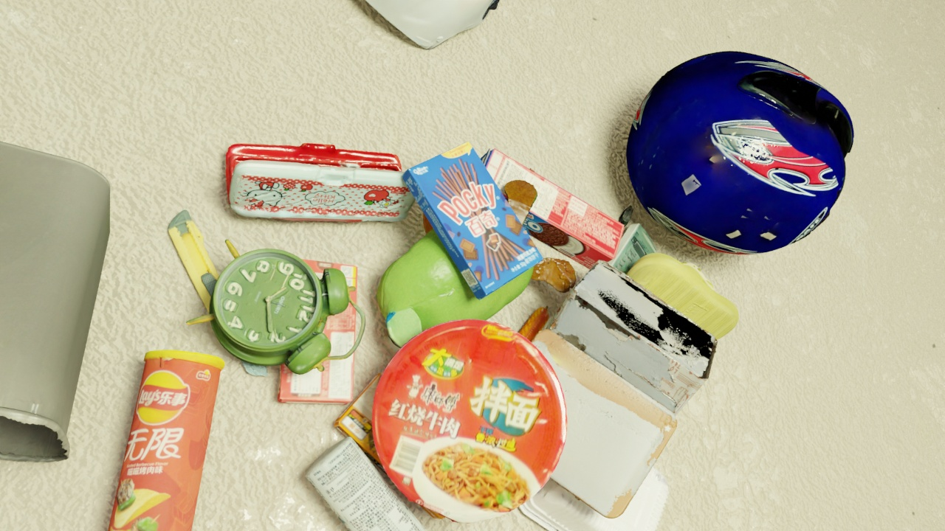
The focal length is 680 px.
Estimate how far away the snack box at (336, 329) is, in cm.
72.4
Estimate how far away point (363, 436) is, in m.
0.714
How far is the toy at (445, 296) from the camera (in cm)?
78.0
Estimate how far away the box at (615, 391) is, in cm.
75.8
